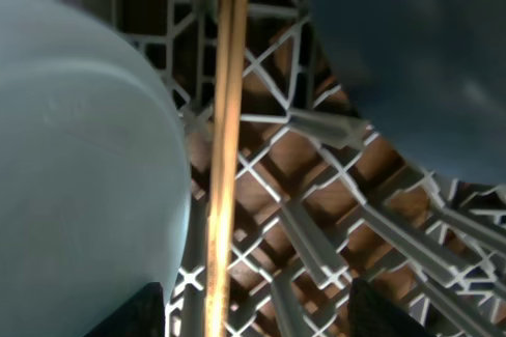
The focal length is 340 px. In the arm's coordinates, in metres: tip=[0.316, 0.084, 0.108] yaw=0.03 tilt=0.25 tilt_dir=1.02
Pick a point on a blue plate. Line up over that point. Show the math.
Blue plate: at (466, 83)
Spot straight below the gripper: (230, 200)
Error right in the image ≈ 0.067 m
Error up in the image ≈ 0.064 m
Image right, in the arm's axes = (cos(yaw), sin(yaw)) = (cos(0.03), sin(0.03)) = (1.000, 0.030)
Image up, in the arm's axes = (-sin(yaw), cos(yaw)) = (-0.030, 1.000)
Move = error right * image right + error up * image up = 0.067 * (1.000, 0.030) + 0.064 * (-0.030, 1.000) = (0.065, 0.066) m
Target = tip + move = (0.316, 0.084) + (0.065, 0.066) = (0.381, 0.150) m
Length of the move = sqrt(0.065^2 + 0.066^2) = 0.093 m
Lined up before the move (within 0.02 m)? 0.093 >= 0.02, so no
